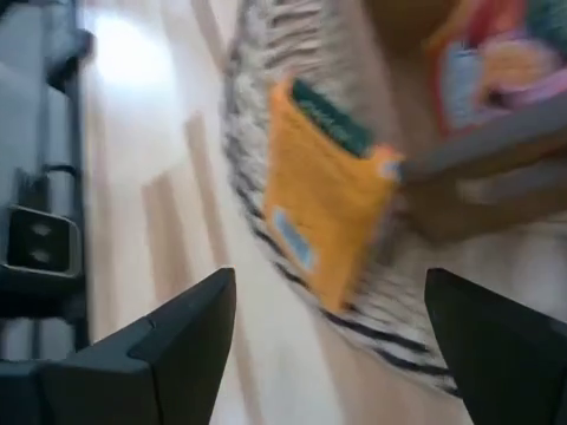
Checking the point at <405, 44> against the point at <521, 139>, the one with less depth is the point at <521, 139>.
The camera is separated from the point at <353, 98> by 0.185 metres.
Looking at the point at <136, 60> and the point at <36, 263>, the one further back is the point at <136, 60>.
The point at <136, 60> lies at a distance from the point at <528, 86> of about 0.288 metres.
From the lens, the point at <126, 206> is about 0.255 metres away.
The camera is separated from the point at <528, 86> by 0.097 metres.
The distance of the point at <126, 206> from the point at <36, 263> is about 0.061 metres.
